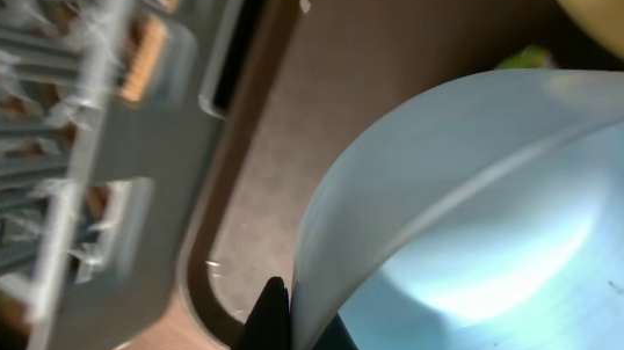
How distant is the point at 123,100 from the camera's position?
5.58 inches

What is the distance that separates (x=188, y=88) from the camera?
0.580 ft

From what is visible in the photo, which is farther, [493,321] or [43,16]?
[43,16]

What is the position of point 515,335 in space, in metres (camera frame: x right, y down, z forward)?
(0.070, 0.055, 0.135)

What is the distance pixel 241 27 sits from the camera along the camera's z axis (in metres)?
0.199

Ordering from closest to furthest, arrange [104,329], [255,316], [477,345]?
[255,316] → [477,345] → [104,329]

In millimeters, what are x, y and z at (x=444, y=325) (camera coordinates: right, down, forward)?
(47, 54, 138)

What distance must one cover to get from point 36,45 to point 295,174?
0.170m

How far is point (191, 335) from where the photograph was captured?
9.69 inches

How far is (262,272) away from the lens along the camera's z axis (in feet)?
0.739

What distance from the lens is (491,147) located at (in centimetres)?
6.5

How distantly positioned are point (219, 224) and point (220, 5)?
12.3 centimetres

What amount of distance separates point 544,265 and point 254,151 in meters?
0.147

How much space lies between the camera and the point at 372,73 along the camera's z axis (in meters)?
0.196

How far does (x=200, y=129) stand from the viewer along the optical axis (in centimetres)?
20.0

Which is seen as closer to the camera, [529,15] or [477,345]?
[477,345]

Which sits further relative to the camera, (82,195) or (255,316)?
(82,195)

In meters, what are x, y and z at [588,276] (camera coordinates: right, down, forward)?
(0.090, 0.033, 0.128)

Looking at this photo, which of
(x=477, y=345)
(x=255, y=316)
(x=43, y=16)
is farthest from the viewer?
(x=43, y=16)

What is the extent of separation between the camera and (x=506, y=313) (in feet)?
0.449

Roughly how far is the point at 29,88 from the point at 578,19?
315 millimetres

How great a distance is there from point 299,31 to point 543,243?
148 millimetres

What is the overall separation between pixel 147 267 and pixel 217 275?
0.141ft
